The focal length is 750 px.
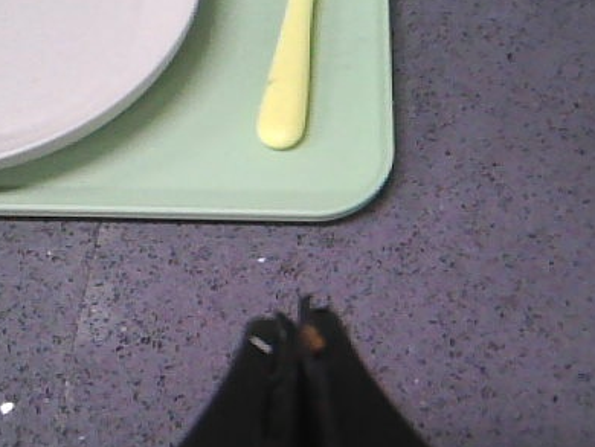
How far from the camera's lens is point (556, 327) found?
0.982 ft

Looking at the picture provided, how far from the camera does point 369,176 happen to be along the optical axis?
0.328 metres

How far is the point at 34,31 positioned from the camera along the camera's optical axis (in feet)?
1.250

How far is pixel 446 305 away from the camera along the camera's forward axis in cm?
30.5

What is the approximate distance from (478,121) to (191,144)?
0.438 feet

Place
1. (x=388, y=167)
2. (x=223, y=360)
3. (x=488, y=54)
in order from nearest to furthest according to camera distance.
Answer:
(x=223, y=360)
(x=388, y=167)
(x=488, y=54)

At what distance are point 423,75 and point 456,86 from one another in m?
0.017

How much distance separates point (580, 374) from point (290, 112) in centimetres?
16.2

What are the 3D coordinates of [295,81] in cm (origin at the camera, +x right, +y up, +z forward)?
(-0.1, 6.7, 35.2)

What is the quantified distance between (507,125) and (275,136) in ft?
0.351

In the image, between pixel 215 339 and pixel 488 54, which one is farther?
pixel 488 54

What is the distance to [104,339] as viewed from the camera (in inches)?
11.90

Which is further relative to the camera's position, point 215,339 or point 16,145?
point 16,145

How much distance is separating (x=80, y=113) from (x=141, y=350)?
4.86 inches

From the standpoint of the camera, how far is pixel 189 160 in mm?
340

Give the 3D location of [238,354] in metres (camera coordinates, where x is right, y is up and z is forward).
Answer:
(-0.008, -0.017, 0.101)

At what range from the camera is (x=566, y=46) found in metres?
0.369

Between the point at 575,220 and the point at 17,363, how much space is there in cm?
23.5

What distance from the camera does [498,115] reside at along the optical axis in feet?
1.148

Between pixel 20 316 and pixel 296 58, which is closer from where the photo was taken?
pixel 20 316

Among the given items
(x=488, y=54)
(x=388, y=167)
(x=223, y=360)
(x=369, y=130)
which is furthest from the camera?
(x=488, y=54)

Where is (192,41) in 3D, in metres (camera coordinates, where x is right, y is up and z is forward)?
(-0.053, 0.092, 0.377)

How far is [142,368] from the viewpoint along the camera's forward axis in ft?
0.971
